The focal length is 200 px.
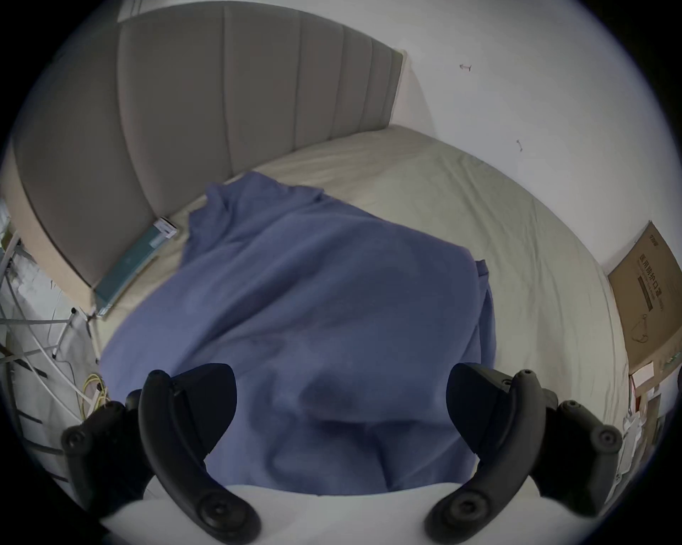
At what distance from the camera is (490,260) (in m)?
0.25

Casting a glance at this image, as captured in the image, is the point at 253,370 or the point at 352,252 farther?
the point at 352,252

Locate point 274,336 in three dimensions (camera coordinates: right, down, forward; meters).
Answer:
(-0.049, 0.047, 0.139)

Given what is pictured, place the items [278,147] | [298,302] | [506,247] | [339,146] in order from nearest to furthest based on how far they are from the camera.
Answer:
[298,302] < [506,247] < [278,147] < [339,146]

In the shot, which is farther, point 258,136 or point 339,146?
point 339,146

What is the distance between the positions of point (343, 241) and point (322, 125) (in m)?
0.42

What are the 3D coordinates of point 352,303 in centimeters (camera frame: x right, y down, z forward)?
(0.9, 2.4, 15.5)

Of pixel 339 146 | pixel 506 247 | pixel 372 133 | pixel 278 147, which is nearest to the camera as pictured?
pixel 506 247

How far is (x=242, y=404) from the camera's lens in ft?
0.36

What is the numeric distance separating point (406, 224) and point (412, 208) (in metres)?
0.05

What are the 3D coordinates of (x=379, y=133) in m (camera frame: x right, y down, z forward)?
(0.133, -0.487, 0.585)

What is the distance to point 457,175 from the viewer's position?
43.7 cm

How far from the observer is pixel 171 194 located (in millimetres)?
216

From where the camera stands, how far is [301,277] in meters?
0.16

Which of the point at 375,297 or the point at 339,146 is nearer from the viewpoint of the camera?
the point at 375,297

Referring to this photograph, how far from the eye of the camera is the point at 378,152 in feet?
1.43

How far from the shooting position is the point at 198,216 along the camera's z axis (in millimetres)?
222

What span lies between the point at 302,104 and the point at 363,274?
40.4 cm

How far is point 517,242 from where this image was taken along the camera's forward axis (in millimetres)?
297

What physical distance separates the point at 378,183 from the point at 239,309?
11.74 inches

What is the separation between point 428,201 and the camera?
1.037 feet

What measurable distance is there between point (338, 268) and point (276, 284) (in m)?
0.05

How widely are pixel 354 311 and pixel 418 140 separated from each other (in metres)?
0.75
